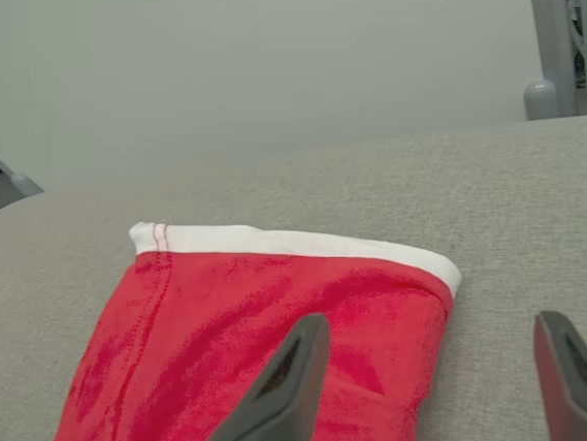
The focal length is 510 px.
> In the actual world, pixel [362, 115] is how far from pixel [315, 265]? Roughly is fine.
20 in
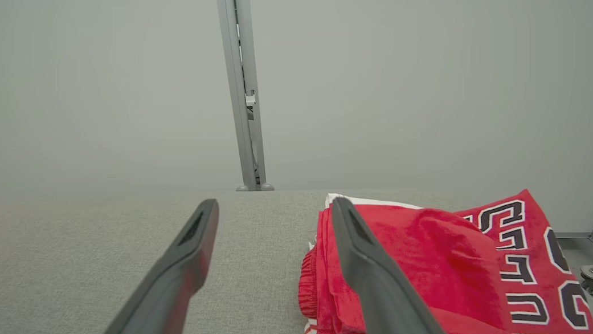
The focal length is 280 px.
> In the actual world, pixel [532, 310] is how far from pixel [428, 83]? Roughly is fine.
22 in
